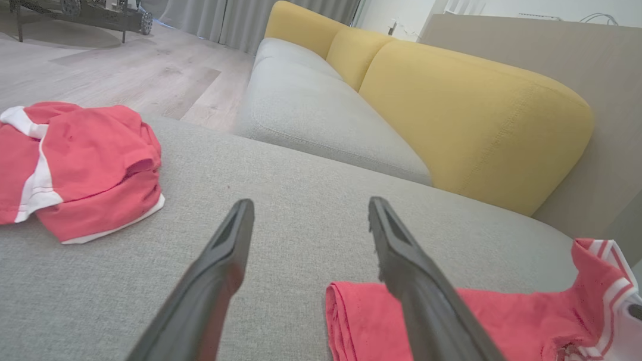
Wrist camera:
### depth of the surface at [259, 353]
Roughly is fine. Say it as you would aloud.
Two hundred twelve millimetres.

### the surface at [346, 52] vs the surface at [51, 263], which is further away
The surface at [346, 52].

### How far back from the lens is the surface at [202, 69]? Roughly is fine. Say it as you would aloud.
One thousand nine hundred ninety-nine millimetres.

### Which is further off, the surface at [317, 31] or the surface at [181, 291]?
The surface at [317, 31].

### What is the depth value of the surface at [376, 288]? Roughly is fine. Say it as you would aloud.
Two hundred sixty-two millimetres.

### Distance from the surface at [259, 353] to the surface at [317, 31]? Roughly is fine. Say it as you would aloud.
Two thousand six hundred seventy-seven millimetres.

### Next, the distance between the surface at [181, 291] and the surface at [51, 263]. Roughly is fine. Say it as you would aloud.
Two hundred thirteen millimetres.

